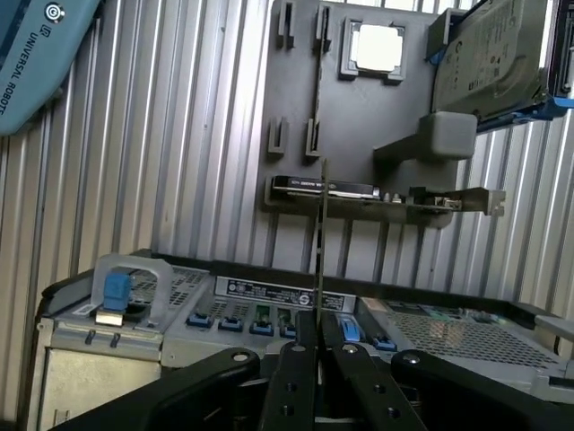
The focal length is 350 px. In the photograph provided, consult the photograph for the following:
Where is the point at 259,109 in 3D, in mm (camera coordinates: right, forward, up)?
(-27, 362, 112)

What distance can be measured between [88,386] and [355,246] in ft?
0.877

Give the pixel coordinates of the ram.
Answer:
[321,242]

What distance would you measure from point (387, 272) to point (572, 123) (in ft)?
0.853

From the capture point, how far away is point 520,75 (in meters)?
0.234

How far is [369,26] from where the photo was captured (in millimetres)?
339

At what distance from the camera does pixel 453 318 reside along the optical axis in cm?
33.1

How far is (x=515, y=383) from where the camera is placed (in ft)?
0.699

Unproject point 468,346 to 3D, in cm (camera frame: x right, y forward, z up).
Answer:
(13.7, 26.3, -9.5)

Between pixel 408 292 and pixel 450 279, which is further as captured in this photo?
pixel 450 279

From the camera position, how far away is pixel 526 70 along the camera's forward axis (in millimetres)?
230

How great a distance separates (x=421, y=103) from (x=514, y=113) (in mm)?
134

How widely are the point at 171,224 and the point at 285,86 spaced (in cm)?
18.3

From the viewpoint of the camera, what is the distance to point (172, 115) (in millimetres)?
360

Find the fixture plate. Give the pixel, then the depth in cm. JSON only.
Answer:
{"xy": [295, 117], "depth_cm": 35.5}

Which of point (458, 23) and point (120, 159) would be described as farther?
point (120, 159)

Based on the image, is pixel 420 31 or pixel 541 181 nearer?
pixel 420 31

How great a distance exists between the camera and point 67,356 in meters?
0.203

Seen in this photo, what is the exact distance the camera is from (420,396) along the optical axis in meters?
0.097
